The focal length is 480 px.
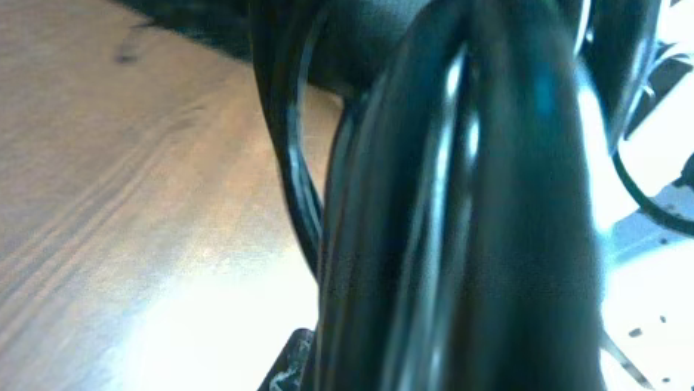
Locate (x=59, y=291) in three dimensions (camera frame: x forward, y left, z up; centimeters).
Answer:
(32.1, 18.9, -6.3)

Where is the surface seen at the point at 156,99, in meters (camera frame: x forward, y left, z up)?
(0.516, 0.203, 0.102)

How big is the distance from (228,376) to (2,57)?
0.316 metres

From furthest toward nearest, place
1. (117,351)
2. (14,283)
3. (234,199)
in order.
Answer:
(234,199), (117,351), (14,283)

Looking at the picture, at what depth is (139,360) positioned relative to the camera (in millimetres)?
336

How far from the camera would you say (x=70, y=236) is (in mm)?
349

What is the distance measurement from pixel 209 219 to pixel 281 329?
127 mm

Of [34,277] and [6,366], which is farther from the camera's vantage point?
[34,277]

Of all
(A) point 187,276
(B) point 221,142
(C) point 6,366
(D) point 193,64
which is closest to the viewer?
(C) point 6,366

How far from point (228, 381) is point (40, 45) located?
1.108 feet

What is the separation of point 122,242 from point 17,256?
77 mm

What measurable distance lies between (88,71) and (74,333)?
26.3cm

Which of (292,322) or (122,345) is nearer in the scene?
(122,345)

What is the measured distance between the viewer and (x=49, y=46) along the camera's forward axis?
43.9 cm

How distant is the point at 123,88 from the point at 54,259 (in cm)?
21.8

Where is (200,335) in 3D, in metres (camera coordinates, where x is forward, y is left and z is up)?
(0.387, 0.116, -0.111)

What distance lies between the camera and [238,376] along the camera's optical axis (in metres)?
0.392

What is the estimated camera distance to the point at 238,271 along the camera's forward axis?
0.464 metres

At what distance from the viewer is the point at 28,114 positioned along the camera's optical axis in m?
0.380

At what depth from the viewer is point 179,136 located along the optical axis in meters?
0.510

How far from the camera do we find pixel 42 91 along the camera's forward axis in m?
0.403

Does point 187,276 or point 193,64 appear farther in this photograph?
point 193,64

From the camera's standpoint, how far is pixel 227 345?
40.0 centimetres
